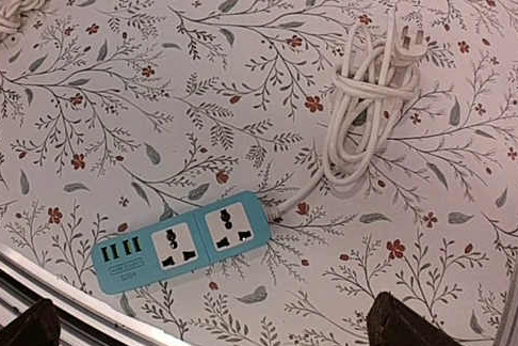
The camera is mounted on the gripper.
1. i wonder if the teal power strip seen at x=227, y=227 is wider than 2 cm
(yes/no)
yes
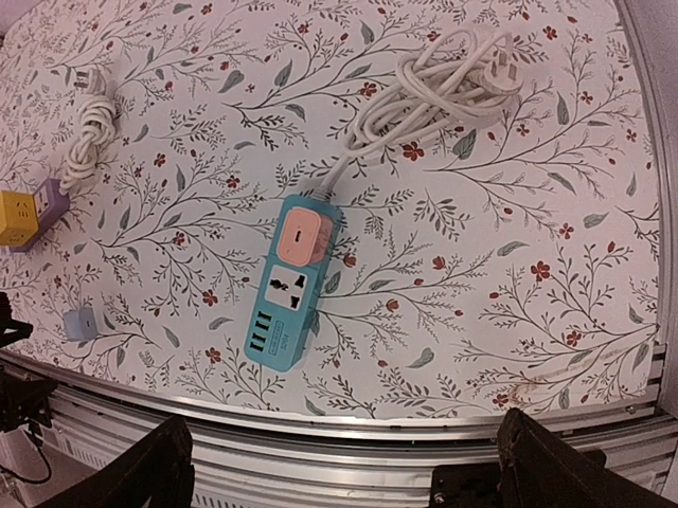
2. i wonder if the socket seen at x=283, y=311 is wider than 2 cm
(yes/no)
yes
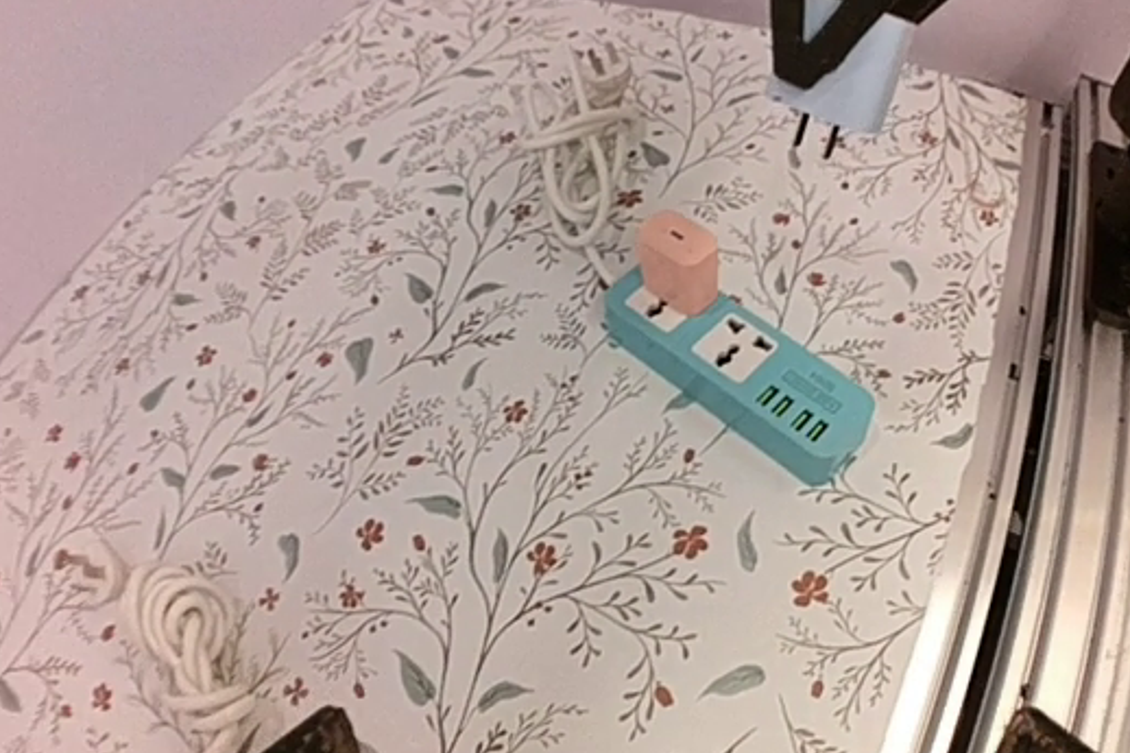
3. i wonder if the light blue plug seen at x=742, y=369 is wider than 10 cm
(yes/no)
no
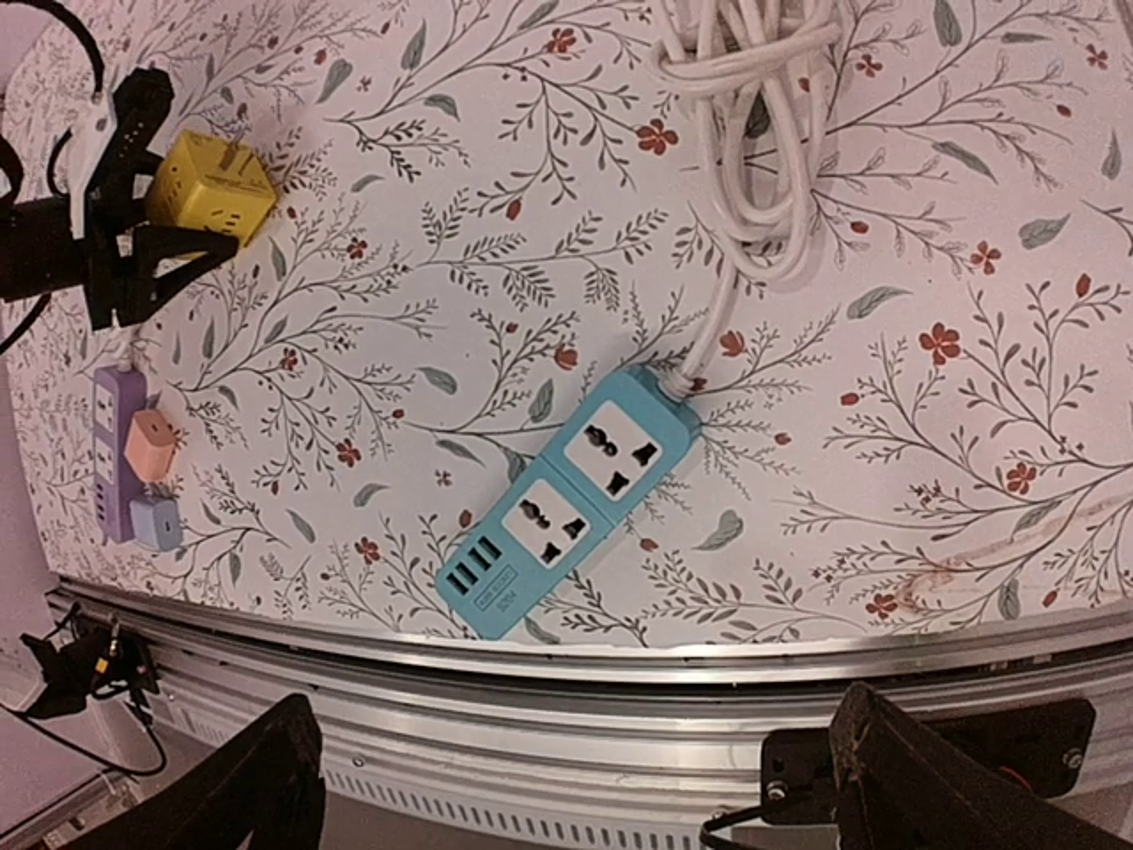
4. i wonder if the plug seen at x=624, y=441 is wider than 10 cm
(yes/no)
no
